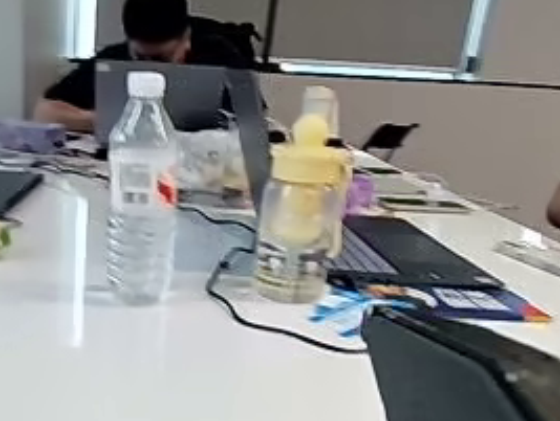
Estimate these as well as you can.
From the camera's point of view, is the spot at (519,317) or the spot at (510,246) farther away?
(a) the spot at (519,317)
(b) the spot at (510,246)
(b)
What is the distance between the camera and the yellow-capped bottle at (296,216)?
(a) 0.68 m
(b) 0.24 m
(c) 0.15 m
(d) 0.41 m
(a)
Any idea how far the spot at (124,290) is from the spot at (399,275)?
(a) 3.10 m
(b) 0.76 m
(c) 1.53 m
(d) 0.37 m
(d)
Estimate the distance between the camera and the spot at (273,260).
(a) 3.28 m
(b) 0.32 m
(c) 0.69 m
(d) 1.50 m
(c)
Where along the depth axis is the spot at (405,216), counting from the camera?
(a) 0.34 m
(b) 1.22 m
(c) 2.29 m
(d) 0.65 m
(b)
The spot at (399,275) is how far from the camera?
(a) 1.57 m
(b) 0.84 m
(b)
Is it the case that the spot at (282,369) is closer to the camera than the spot at (124,290)?
(a) Yes
(b) No
(a)
